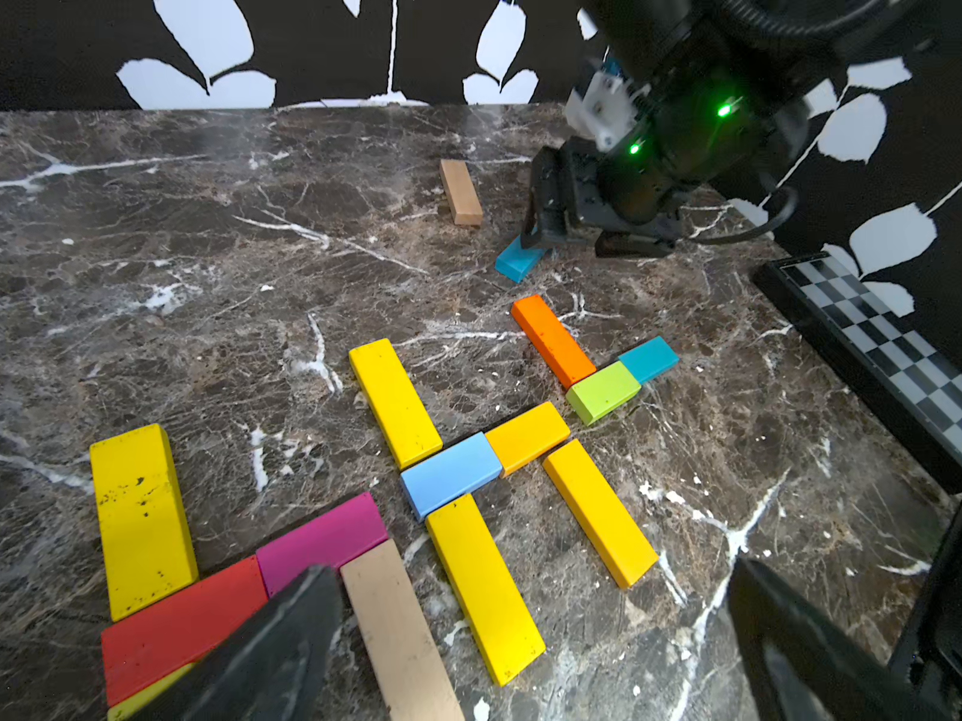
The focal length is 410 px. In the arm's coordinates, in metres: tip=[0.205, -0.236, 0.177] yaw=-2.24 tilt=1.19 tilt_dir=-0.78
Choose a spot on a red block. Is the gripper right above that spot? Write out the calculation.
Red block: at (183, 626)
Spot straight below the gripper: (443, 656)
Error right in the picture ≈ -0.122 m
Error up in the picture ≈ 0.006 m
Picture right, in the arm's axes = (cos(yaw), sin(yaw)) = (cos(-2.24), sin(-2.24)) = (-0.620, -0.784)
Picture up, in the arm's axes = (-sin(yaw), cos(yaw)) = (0.784, -0.620)
Move = error right · picture right + error up · picture up = -0.122 · (-0.620, -0.784) + 0.006 · (0.784, -0.620) = (0.080, 0.092) m
Goal = tip + move = (0.205, -0.236) + (0.080, 0.092) = (0.285, -0.144) m
Length of the move = √(0.080² + 0.092²) = 0.122 m
Lined up (within 0.02 m)? 0.122 ≥ 0.02, so no
